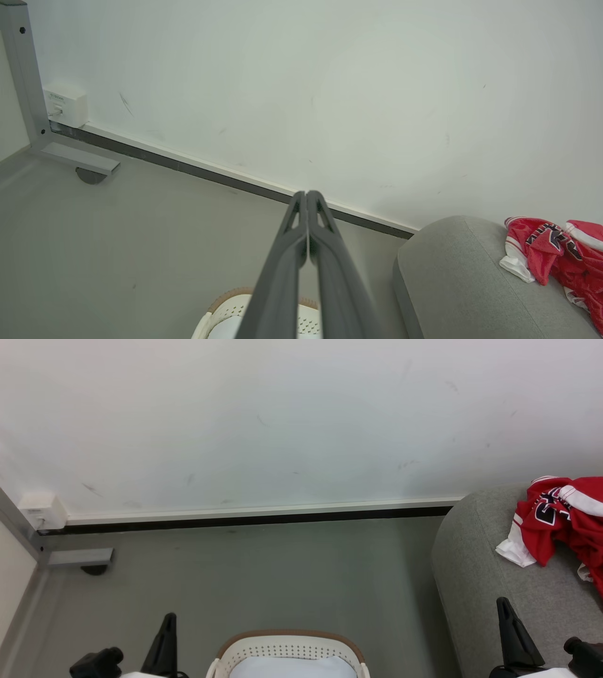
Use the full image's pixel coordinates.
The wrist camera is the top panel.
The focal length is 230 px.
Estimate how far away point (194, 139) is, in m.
0.687
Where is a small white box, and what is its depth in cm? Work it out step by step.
Pixel: (65, 104)
Edge pixels: (64, 83), (67, 125)
Apparent size = √((67 − 64)² + (125 − 83)²) = 42 px
True size ≈ 11.0 cm
Distance = focal length × true size / apparent size = 230 × 11.0 / 42 = 60.2 cm
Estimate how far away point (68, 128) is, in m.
0.621
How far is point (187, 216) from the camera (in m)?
0.641
